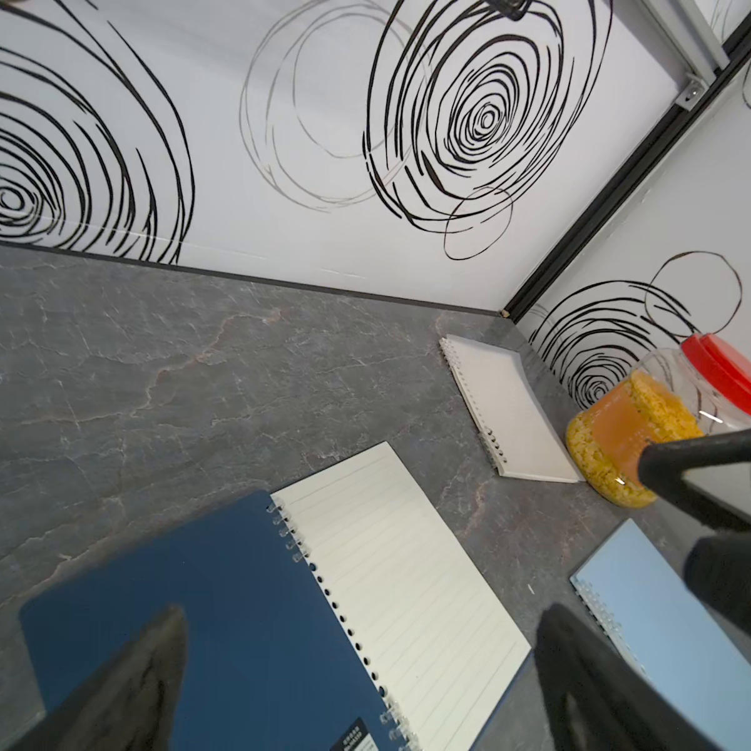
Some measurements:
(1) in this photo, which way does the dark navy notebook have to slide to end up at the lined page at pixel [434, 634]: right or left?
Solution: right
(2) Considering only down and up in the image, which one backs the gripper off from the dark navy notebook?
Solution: up
